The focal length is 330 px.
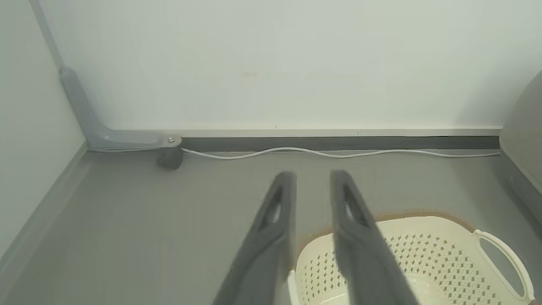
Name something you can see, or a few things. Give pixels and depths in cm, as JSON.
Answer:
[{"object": "basket", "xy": [426, 256], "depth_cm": 52.8}]

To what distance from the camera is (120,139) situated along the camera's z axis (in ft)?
2.704

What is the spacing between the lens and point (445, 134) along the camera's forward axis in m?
0.824

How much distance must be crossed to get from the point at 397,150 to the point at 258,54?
0.444 m

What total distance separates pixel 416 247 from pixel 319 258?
17.4cm

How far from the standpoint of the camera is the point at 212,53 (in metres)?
0.730

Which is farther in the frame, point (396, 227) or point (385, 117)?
point (385, 117)

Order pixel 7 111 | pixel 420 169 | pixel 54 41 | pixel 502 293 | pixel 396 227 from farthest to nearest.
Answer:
pixel 420 169, pixel 54 41, pixel 7 111, pixel 396 227, pixel 502 293

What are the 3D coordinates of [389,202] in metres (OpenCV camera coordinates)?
(0.268, 0.113, 0.711)

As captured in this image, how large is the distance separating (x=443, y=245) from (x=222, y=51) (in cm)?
57.6

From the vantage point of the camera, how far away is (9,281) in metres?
0.606

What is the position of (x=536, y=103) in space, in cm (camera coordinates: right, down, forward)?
(51.9, -9.8, 57.1)

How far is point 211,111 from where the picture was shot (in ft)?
2.708

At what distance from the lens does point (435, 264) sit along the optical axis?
524 millimetres

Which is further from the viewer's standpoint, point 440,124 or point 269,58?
point 440,124

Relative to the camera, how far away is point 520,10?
0.622 metres

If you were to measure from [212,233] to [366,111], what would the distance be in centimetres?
46.2

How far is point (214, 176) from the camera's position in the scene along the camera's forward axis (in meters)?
0.816
